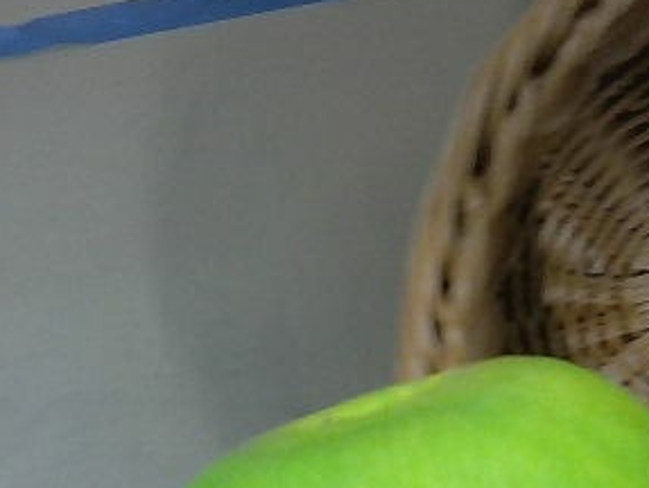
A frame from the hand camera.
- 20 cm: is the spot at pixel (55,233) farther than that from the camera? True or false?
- true
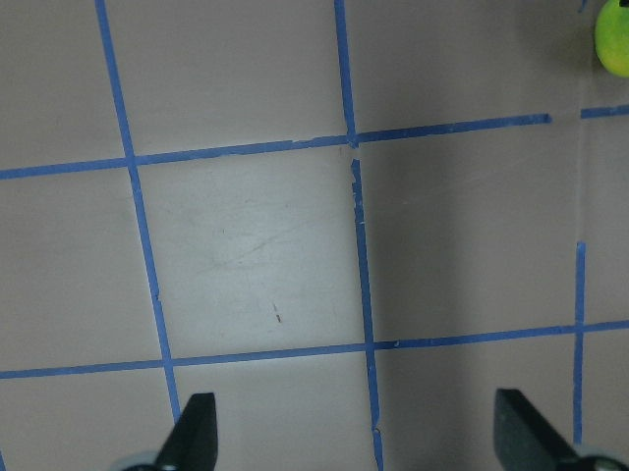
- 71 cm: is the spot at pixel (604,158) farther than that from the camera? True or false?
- false
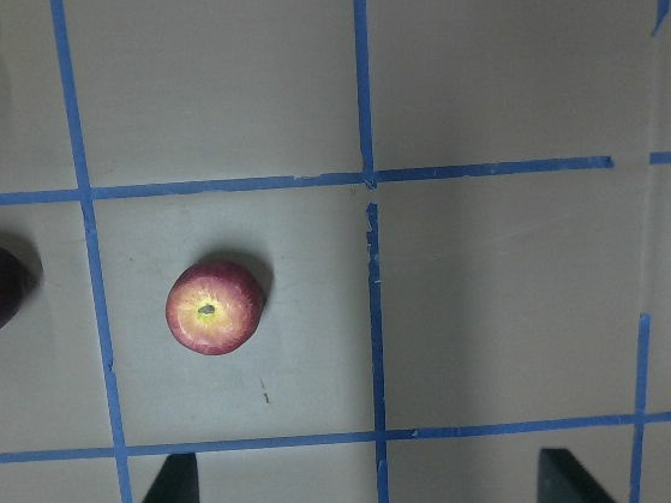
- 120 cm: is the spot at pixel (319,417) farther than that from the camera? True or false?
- false
